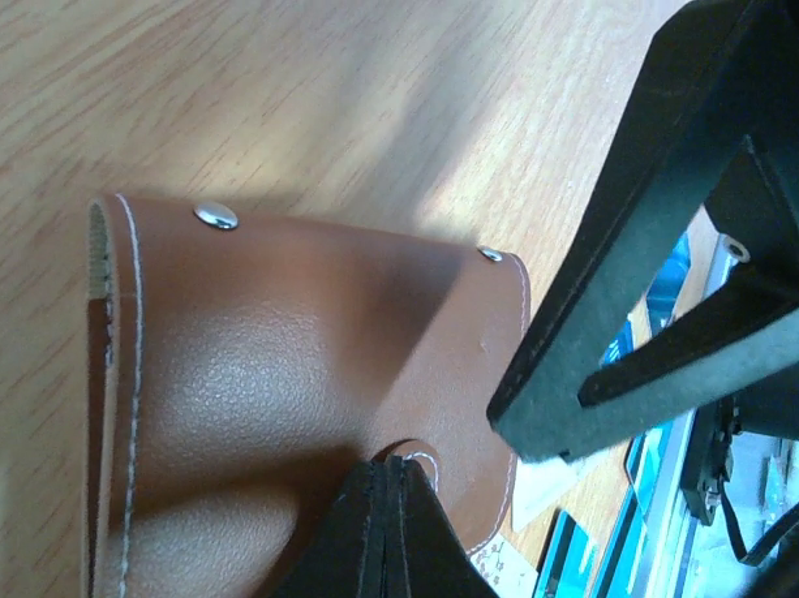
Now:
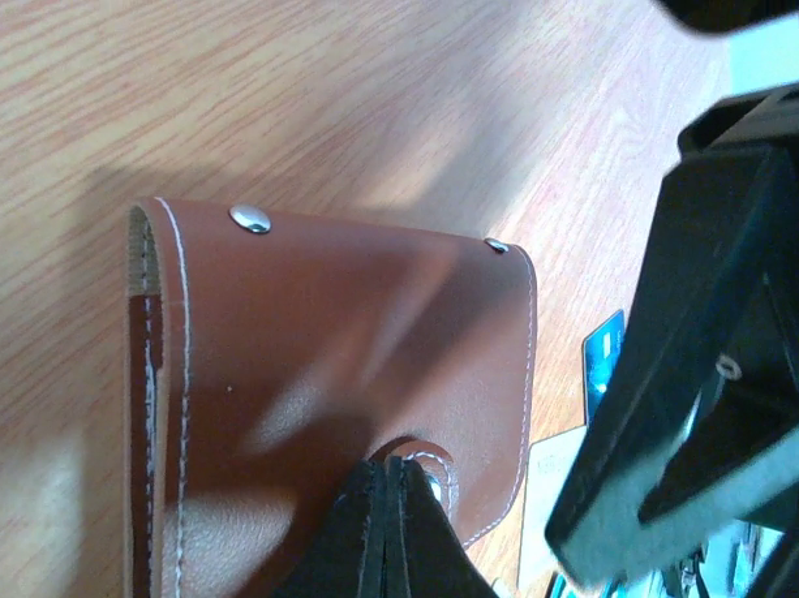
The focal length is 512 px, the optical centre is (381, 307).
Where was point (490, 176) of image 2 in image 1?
[428, 63]
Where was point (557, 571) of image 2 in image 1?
[560, 506]
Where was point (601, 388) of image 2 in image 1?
hidden
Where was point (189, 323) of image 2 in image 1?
moved
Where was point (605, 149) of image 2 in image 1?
[583, 30]
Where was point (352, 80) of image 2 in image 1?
out of view
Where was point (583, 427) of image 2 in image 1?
hidden
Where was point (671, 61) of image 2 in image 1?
out of view
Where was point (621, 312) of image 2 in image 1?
hidden
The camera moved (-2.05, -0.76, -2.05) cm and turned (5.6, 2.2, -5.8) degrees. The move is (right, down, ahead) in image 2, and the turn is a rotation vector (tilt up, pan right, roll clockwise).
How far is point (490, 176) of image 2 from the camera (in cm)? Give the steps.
Same point in image 1: (428, 63)
Lens distortion: small
Corrected for the turn = (428, 63) rotated by (-5.6, -2.2, 5.8) degrees = (428, 127)
Shift in x = 428 - 490 = -62 px
Pixels from centre = 428 - 381 = 47 px
Depth = (focal length · move right - pixels from centre · move ahead) / shift = (512 · (-2.05) - 47 · (-2.05)) / (-62) = (-1049.6 - (-96.35)) / (-62) = -953.25 / (-62) = 15.4 cm
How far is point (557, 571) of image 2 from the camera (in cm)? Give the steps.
Same point in image 1: (560, 506)
Lens distortion: small
Corrected for the turn = (560, 506) rotated by (-5.6, -2.2, 5.8) degrees = (522, 580)
Shift in x = 522 - 557 = -35 px
Pixels from centre = 522 - 381 = 141 px
Depth = (focal length · move right - pixels from centre · move ahead) / shift = (512 · (-2.05) - 141 · (-2.05)) / (-35) = (-1049.6 - (-289.05)) / (-35) = -760.55 / (-35) = 21.7 cm
